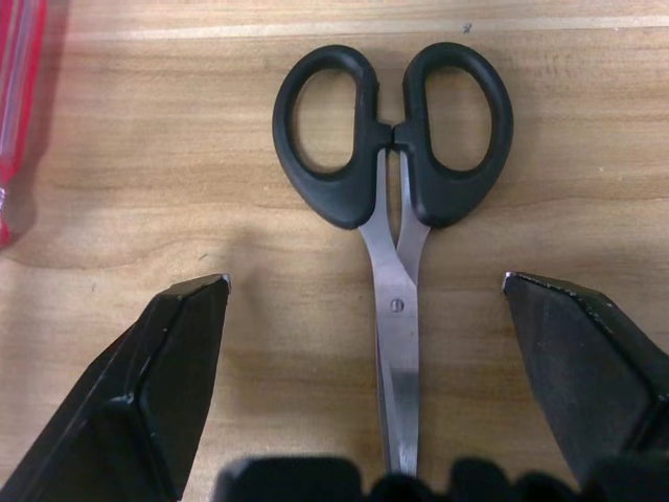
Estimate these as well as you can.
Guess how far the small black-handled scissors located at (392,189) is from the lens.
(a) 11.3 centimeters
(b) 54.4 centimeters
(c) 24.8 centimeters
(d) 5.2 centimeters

a

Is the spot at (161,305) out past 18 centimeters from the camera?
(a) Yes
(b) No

b

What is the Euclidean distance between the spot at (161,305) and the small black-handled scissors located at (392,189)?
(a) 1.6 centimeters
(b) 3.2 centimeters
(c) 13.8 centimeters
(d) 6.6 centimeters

d

